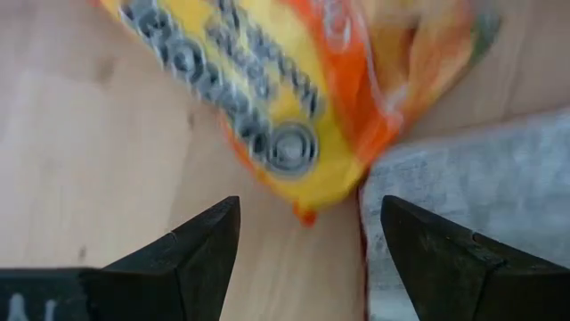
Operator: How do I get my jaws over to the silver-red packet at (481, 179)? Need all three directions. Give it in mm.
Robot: 78 right, then 4 up, then 24 forward
